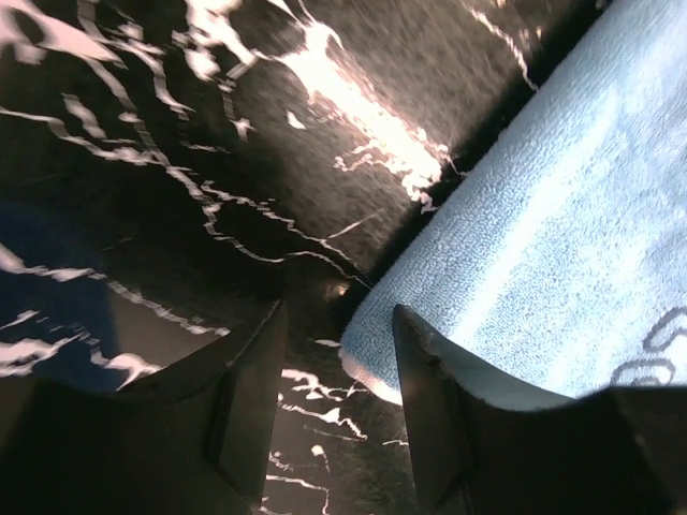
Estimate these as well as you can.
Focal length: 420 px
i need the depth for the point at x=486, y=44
Approximately 136 millimetres.
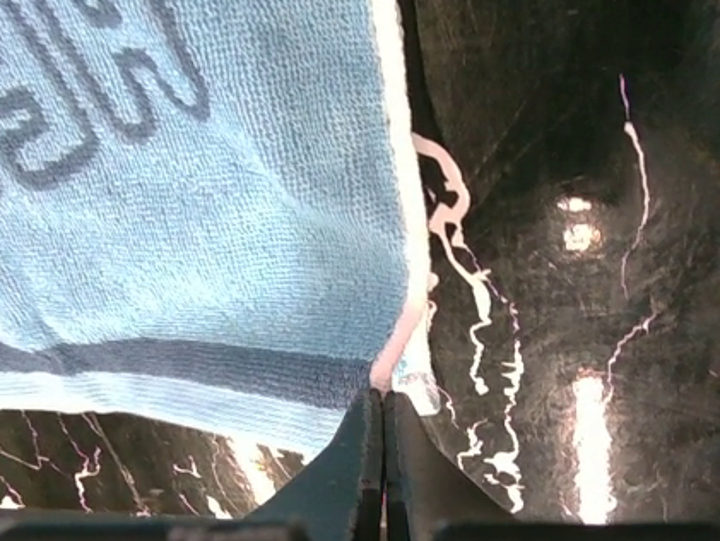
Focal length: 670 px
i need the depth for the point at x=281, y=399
Approximately 191 millimetres.
